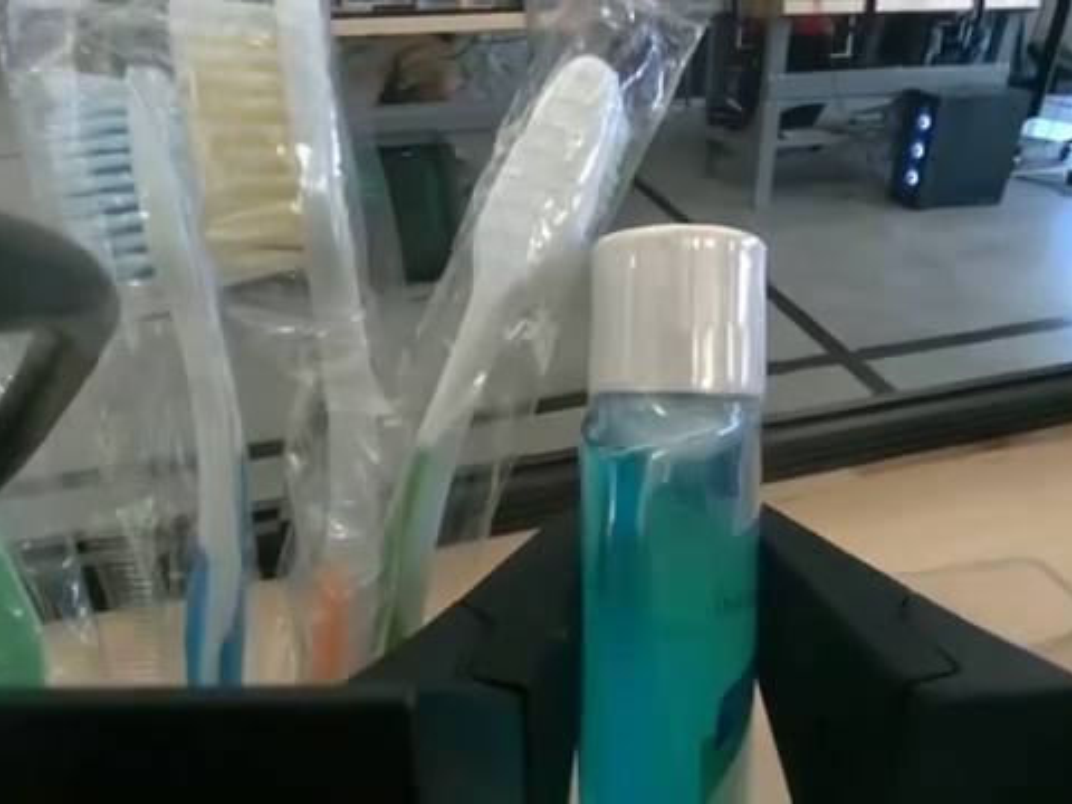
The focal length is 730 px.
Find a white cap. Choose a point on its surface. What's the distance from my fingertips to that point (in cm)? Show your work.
Where the fingertips would meet: at (670, 535), depth ≈ 11.0 cm
White cap: at (677, 316), depth ≈ 8.1 cm
Ahead = object depth − fingertip depth = 8.1 − 11.0 = -2.9 cm
Right of the fingertips ≈ -0.2 cm
Down from the fingertips ≈ -2.9 cm
Total distance = √(ahead² + right² + down²) = √((-2.9)² + (-0.2)² + (-2.9)²) = 4.1 cm
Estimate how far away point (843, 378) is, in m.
2.06
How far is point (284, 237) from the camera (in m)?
0.08
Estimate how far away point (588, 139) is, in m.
0.09
